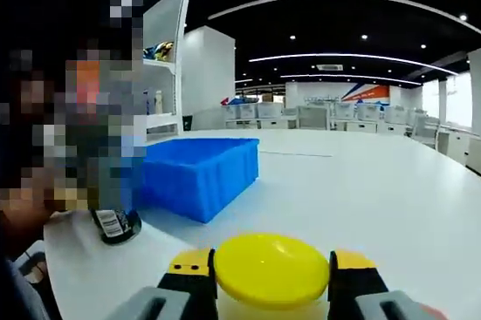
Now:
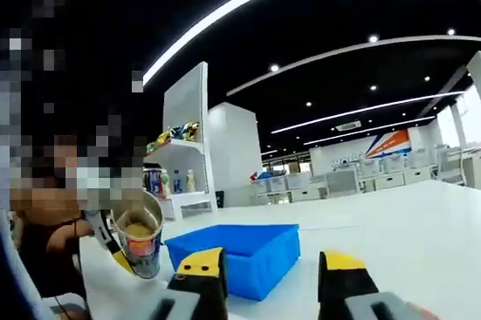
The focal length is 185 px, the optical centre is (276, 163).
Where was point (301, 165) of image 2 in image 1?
[275, 97]
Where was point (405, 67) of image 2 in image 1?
[403, 29]
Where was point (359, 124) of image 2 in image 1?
[341, 68]
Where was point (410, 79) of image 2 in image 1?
[406, 42]
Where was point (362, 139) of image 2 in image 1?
[341, 84]
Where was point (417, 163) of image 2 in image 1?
[393, 119]
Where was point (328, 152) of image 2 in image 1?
[304, 88]
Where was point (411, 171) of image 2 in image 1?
[385, 125]
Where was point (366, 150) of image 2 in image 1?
[343, 94]
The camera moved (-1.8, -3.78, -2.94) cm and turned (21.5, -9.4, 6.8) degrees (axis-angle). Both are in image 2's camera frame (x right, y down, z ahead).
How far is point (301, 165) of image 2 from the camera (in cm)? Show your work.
Match in image 1: (275, 97)
Lens distortion: small
Without the rotation = (275, 97) rotated by (-21.5, 9.4, -6.8) degrees = (302, 168)
Shift in y = 168 - 165 = 3 px, too small to triangulate
Depth: about 523.5 cm
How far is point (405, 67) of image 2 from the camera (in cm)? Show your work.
Match in image 1: (403, 29)
Lens distortion: too large to triangulate
Depth: about 280.1 cm
